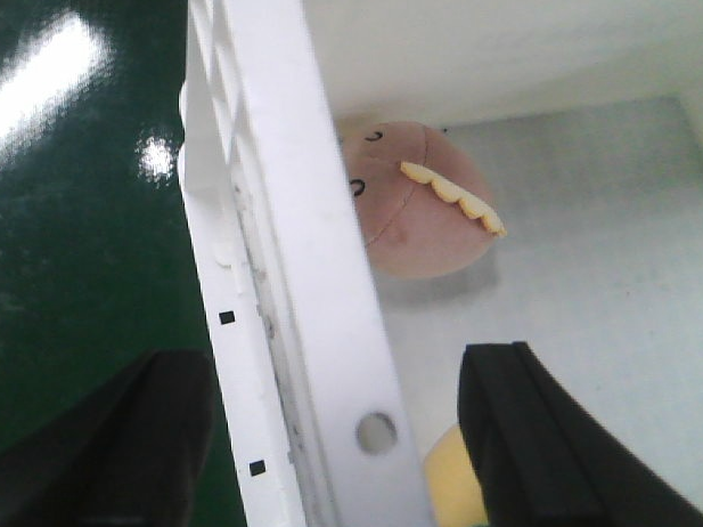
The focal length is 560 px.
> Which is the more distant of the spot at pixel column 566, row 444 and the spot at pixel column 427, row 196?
The spot at pixel column 427, row 196.
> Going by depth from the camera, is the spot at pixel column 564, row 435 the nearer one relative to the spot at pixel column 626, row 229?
Yes.
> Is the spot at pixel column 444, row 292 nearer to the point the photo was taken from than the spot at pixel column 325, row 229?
No.
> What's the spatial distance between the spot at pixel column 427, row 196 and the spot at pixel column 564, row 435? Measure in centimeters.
19.0 cm.
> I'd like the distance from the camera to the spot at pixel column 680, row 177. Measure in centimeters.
40.4 cm.
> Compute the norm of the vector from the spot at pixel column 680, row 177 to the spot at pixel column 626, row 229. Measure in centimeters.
6.6 cm.
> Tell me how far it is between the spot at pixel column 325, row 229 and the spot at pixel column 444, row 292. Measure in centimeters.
26.1 cm.
